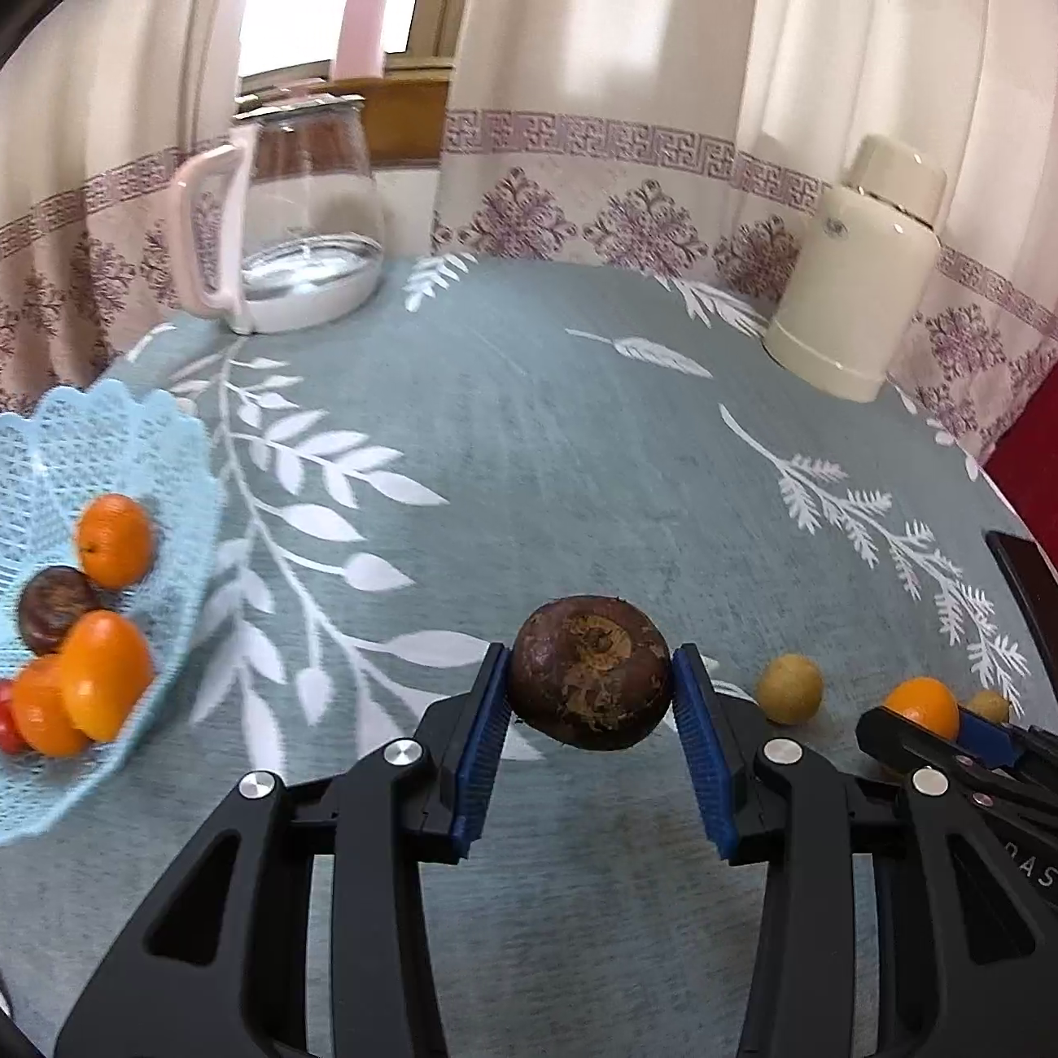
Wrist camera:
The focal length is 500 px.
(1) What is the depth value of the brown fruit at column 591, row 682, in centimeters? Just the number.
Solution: 10.6
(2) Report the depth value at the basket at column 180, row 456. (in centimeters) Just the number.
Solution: 15.6
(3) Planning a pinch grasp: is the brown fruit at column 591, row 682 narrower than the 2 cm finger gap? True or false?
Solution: False
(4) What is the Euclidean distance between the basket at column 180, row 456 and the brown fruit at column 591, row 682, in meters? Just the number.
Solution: 0.190
